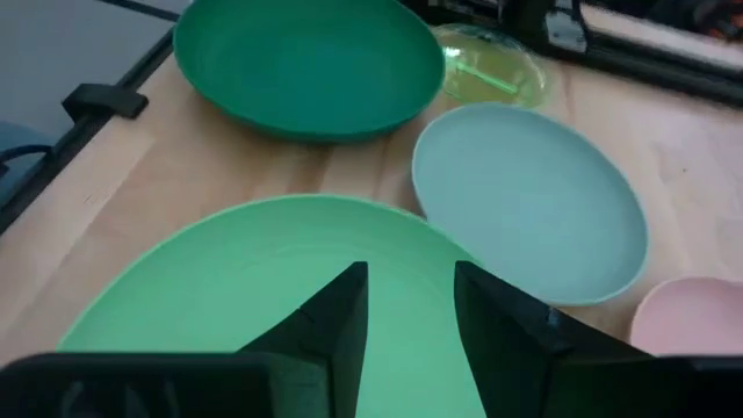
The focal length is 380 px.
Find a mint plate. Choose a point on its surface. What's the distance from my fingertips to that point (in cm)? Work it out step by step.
Where the fingertips would meet: at (408, 276), depth: about 10.9 cm
Mint plate: at (528, 215), depth: about 30.8 cm
Forward = object depth - fingertip depth = 30.8 - 10.9 = 19.9 cm
Right of the fingertips: about 11.8 cm
Down from the fingertips: about -1.6 cm
Total distance = sqrt(forward^2 + right^2 + down^2) = sqrt(19.9^2 + 11.8^2 + (-1.6)^2) = 23.2 cm
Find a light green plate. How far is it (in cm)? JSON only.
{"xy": [210, 292], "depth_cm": 21.4}
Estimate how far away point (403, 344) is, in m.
0.222
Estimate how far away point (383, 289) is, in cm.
23.7
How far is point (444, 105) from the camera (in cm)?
37.6
